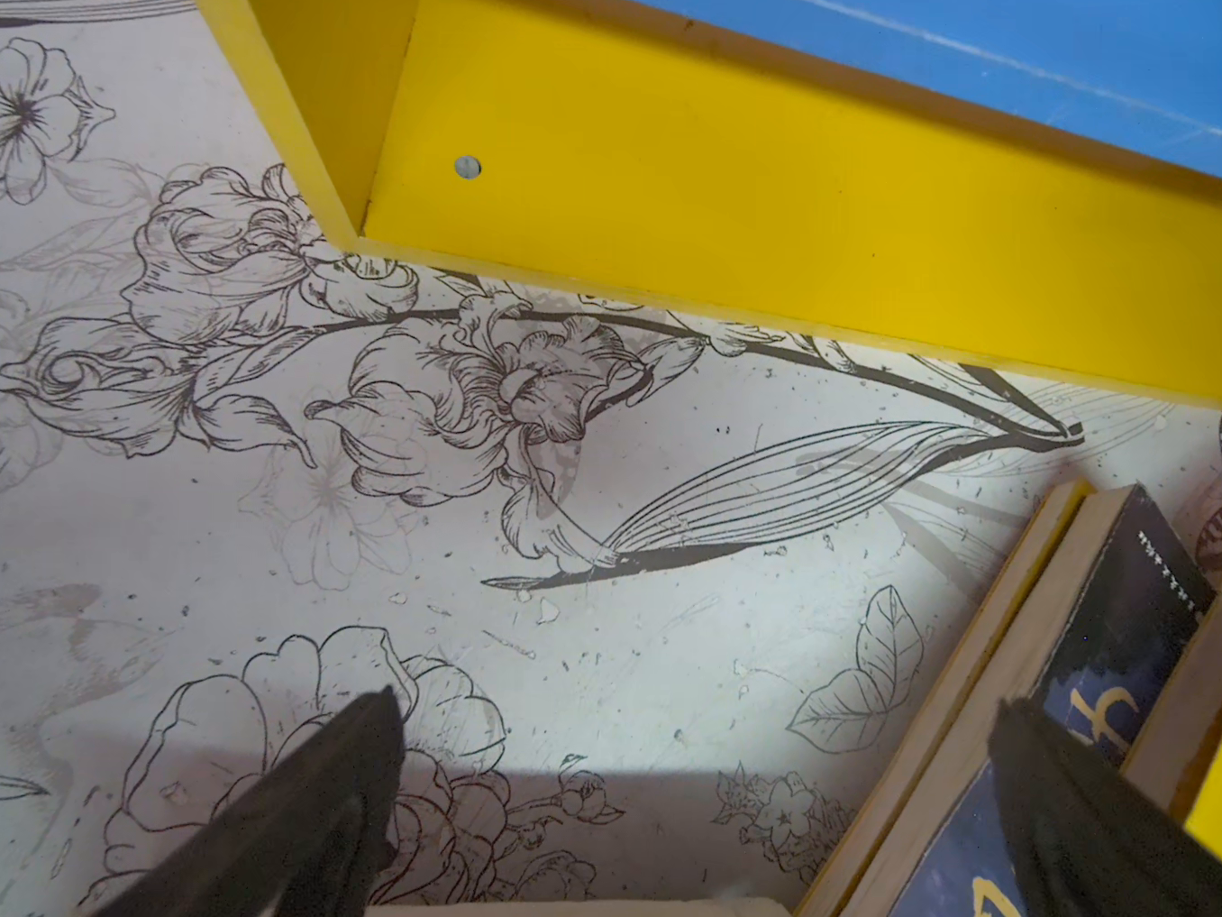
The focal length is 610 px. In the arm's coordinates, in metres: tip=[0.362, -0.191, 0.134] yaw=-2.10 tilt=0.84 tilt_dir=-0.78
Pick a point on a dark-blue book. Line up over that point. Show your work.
Dark-blue book: at (1115, 608)
Spot straight below the gripper: (587, 674)
Gap right in the picture ≈ 0.185 m
Gap up in the picture ≈ 0.019 m
Picture right, in the arm's axes = (cos(yaw), sin(yaw)) = (cos(-2.10), sin(-2.10)) = (-0.505, -0.863)
Picture up, in the arm's axes = (-sin(yaw), cos(yaw)) = (0.863, -0.505)
Move = gap right × picture right + gap up × picture up = 0.185 × (-0.505, -0.863) + 0.019 × (0.863, -0.505) = (-0.077, -0.169) m
Target = tip + move = (0.362, -0.191) + (-0.077, -0.169) = (0.285, -0.360) m
Distance to move = √((-0.077)² + (-0.169)²) = 0.186 m
Lined up already (within 0.02 m)? 0.186 ≥ 0.02, so no
